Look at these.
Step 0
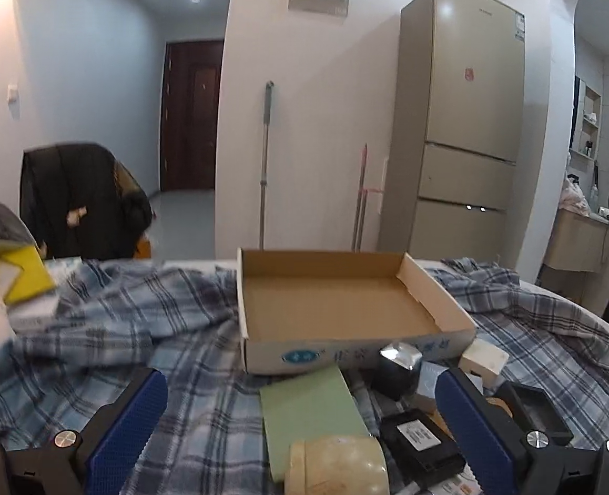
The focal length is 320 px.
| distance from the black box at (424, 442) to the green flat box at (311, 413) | 8.5 centimetres |
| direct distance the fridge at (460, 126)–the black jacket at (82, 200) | 165.9 centimetres |
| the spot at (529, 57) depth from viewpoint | 130.5 centimetres |
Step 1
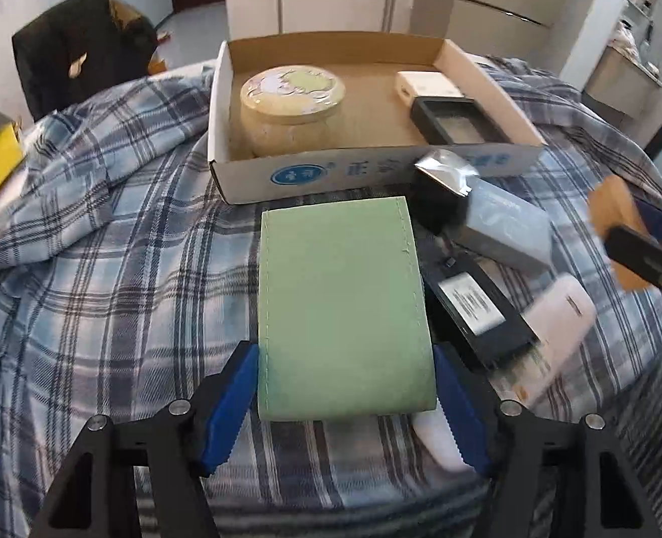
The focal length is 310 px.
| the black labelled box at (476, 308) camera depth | 13.2 centimetres |
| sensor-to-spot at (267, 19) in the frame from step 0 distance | 141.0 centimetres |
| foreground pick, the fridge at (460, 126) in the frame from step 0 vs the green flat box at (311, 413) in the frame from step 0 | the green flat box |
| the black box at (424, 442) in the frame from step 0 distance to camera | 17.4 centimetres |
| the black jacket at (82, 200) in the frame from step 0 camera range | 114.9 centimetres |
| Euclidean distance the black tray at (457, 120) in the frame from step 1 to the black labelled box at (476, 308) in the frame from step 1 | 19.0 centimetres |
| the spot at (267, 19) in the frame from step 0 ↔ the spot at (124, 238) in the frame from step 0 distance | 133.4 centimetres |
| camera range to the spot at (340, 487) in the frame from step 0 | 11.2 centimetres |
